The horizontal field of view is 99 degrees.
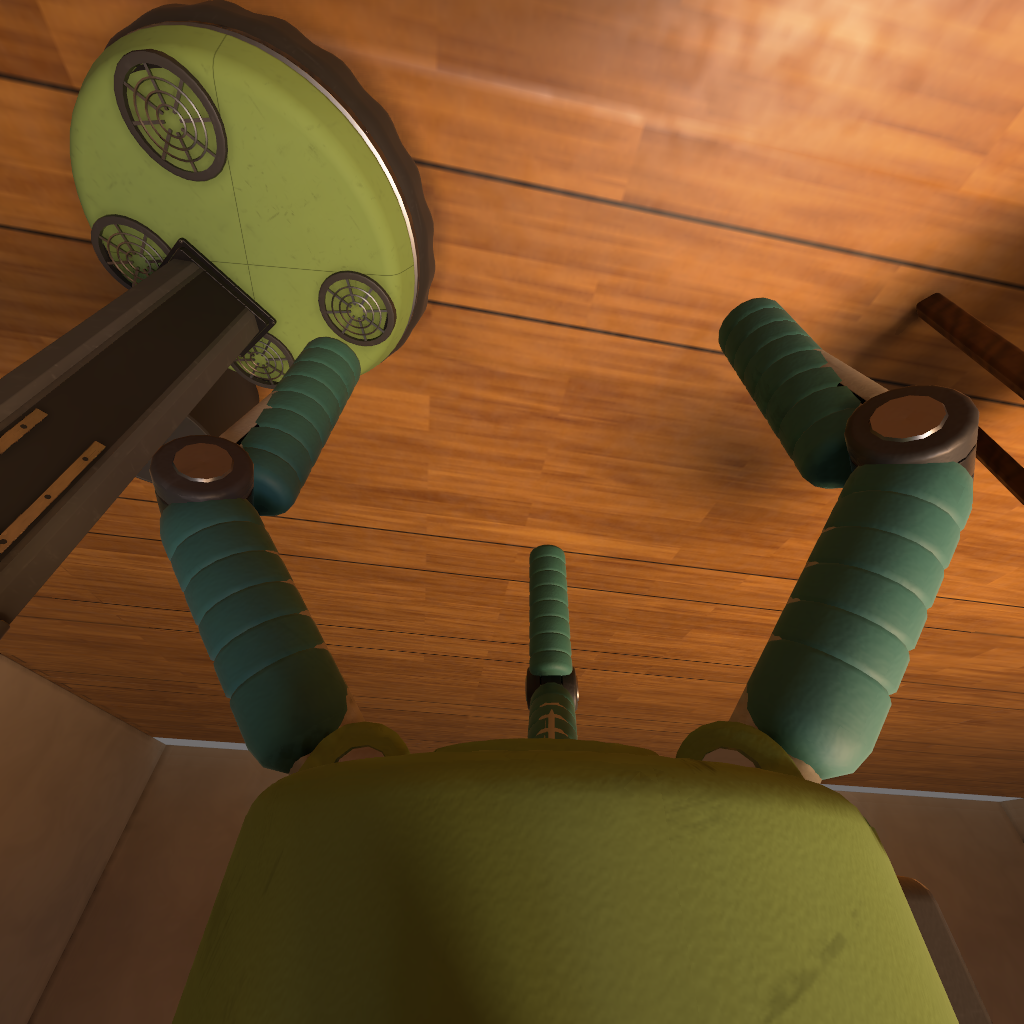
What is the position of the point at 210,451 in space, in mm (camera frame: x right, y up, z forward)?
(-49, 10, 71)

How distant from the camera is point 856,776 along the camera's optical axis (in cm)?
475.7

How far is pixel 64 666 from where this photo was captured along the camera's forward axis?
2.930 m

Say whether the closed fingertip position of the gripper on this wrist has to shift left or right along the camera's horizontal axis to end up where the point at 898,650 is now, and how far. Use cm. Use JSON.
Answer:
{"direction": "right", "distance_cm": 3.7}

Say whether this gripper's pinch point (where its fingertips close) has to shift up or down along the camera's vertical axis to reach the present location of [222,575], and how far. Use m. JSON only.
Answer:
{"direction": "down", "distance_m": 0.032}

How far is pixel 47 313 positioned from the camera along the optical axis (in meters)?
1.073

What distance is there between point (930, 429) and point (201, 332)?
2.903ft

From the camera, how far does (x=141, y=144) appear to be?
24.59 inches

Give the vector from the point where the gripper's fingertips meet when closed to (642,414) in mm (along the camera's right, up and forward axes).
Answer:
(367, 257, 1118)

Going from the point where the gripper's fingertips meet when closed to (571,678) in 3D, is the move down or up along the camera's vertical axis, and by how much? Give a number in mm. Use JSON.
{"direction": "down", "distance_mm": 75}

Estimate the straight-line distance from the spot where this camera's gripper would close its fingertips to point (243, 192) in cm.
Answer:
83.2

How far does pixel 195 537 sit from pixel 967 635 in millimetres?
3243

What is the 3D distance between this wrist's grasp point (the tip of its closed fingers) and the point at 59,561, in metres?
0.612

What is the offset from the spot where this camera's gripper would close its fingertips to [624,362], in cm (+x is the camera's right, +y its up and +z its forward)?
(28.4, 36.5, 99.8)

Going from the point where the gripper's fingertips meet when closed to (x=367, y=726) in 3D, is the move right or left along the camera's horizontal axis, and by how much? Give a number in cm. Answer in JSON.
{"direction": "left", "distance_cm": 2.7}

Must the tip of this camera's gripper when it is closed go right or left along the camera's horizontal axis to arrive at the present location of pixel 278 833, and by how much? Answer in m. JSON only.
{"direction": "left", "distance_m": 0.029}

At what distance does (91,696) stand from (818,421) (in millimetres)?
4959

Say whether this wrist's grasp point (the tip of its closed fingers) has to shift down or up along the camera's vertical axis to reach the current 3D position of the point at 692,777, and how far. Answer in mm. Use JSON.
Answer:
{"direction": "down", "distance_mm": 45}

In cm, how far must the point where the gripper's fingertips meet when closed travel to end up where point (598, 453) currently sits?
127.2

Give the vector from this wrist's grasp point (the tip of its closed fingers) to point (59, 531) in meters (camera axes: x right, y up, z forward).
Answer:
(-0.495, -0.044, 0.340)
